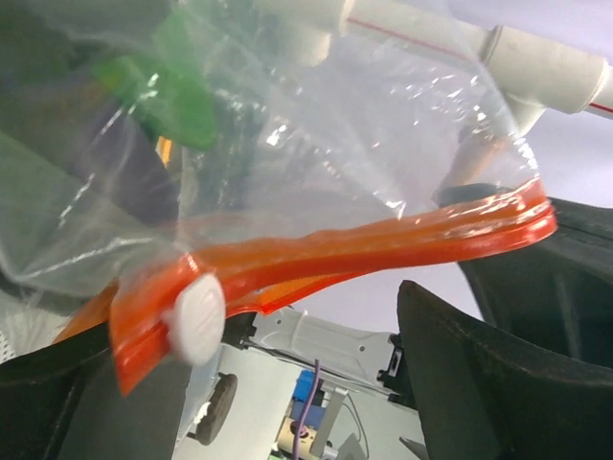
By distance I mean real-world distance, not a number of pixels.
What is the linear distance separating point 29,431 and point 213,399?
2.05m

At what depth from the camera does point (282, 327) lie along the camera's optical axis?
1.842 ft

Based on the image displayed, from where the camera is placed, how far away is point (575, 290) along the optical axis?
12.2 cm

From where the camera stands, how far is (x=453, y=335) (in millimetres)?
92

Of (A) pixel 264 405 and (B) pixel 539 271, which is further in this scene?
(A) pixel 264 405

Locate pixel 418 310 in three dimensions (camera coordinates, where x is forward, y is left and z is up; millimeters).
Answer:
(120, -32, -23)

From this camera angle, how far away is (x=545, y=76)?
0.23m

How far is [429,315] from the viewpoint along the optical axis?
4.28 inches

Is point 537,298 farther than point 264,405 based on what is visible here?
No

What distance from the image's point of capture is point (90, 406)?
71mm

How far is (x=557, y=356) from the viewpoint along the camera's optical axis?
7.7 cm

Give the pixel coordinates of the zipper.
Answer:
(366, 244)

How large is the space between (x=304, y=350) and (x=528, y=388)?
49.5cm

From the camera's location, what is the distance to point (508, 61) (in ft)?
0.77

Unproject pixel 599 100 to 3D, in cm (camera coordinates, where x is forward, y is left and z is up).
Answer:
(23.6, -16.8, 7.4)

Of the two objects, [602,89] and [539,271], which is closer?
[539,271]

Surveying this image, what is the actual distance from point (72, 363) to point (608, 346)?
0.499ft

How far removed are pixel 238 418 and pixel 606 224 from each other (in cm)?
270.3
